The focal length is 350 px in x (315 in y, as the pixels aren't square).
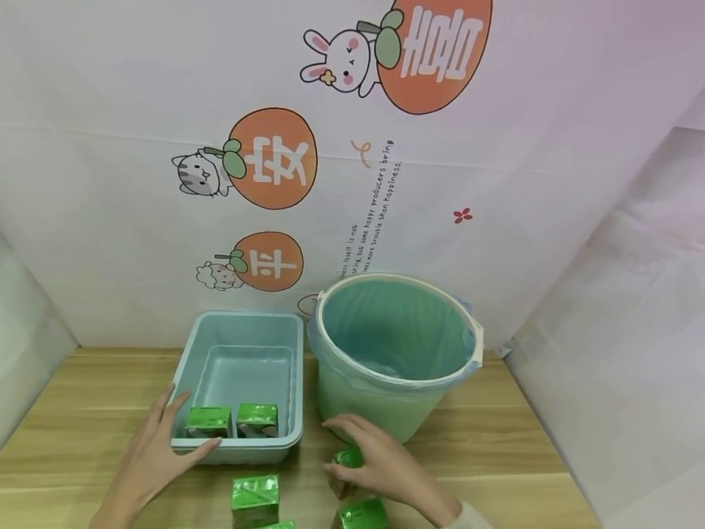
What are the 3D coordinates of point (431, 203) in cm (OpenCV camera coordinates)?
(12.6, -10.8, 57.3)

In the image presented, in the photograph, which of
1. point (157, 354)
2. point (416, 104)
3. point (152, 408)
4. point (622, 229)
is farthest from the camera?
point (157, 354)

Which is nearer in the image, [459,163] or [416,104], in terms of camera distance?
[416,104]

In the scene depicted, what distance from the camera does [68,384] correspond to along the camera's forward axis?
2.146ft

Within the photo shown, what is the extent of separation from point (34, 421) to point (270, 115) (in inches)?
28.27

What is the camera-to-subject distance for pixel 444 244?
25.23 inches

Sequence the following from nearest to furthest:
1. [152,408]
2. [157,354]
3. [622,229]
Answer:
[152,408]
[622,229]
[157,354]

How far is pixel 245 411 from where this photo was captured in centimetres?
57.0

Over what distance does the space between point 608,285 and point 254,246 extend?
62.5 cm

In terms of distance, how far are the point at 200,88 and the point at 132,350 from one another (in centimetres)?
65.0

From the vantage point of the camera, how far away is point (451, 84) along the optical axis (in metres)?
0.44

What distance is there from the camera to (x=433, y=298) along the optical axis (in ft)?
2.18

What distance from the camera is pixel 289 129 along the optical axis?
447mm

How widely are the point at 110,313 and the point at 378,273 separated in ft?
1.80

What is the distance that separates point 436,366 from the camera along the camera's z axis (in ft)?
2.26

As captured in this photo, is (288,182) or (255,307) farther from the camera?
(255,307)

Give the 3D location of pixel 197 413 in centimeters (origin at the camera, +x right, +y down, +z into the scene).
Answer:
(-25.0, 26.9, 55.0)

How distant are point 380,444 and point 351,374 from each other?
0.10 meters

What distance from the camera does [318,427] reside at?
0.67m

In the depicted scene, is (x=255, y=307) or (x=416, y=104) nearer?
(x=416, y=104)

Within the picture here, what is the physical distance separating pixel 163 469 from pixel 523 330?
2.595 feet

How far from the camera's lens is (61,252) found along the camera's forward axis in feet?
1.89

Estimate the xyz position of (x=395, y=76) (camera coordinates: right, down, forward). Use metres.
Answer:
(0.052, -0.254, 0.427)
